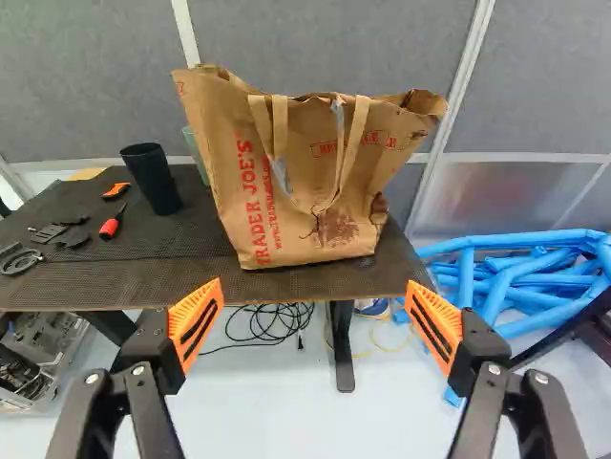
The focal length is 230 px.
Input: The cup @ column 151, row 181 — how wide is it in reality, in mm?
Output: I'd estimate 78 millimeters.
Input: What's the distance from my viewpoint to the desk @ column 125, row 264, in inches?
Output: I'd say 18.7 inches.
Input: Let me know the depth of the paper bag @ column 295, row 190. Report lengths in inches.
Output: Looks like 15.9 inches.
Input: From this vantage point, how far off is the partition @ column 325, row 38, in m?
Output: 0.657 meters from the camera.
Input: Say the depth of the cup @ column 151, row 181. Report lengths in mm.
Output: It's about 544 millimeters away.
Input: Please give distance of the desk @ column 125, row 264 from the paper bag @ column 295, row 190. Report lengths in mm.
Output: approx 394 millimeters
